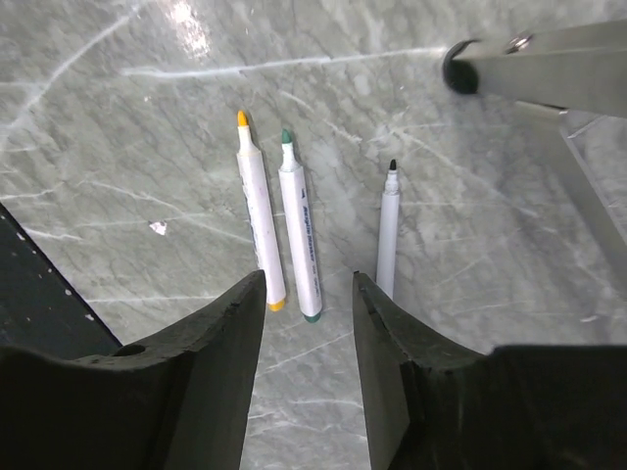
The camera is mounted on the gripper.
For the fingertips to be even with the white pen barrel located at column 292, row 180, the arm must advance 6.7 cm.
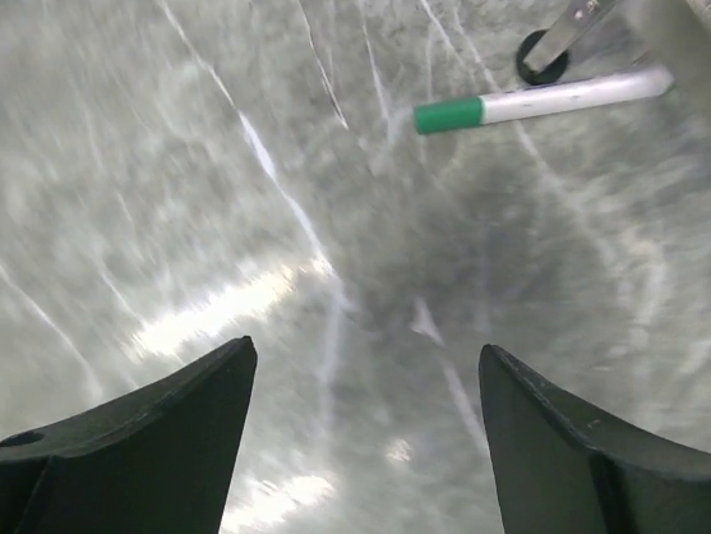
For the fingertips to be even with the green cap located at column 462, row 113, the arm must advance 12.1 cm.
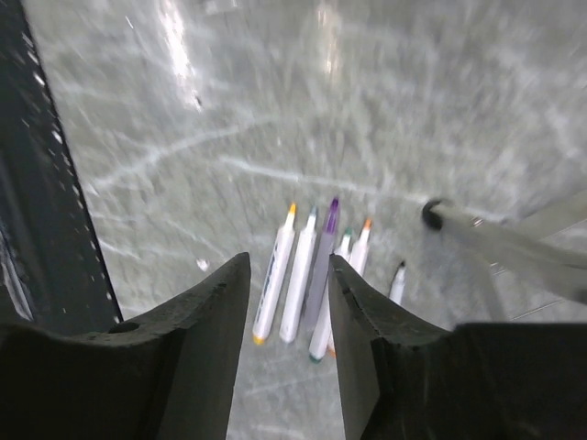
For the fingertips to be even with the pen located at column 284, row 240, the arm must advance 7.3 cm.
